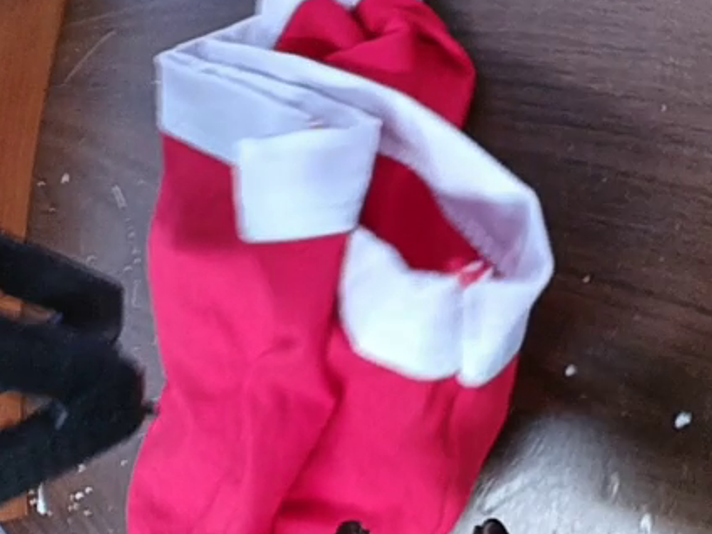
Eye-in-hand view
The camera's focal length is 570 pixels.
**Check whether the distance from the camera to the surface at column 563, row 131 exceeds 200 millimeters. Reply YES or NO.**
NO

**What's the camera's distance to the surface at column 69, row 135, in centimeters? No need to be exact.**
27 centimeters

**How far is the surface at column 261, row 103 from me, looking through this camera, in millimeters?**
126 millimeters

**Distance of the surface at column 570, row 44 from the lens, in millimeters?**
118 millimeters

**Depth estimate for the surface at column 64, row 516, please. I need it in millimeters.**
284 millimeters

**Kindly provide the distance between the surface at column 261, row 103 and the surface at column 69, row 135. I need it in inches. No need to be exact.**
8 inches

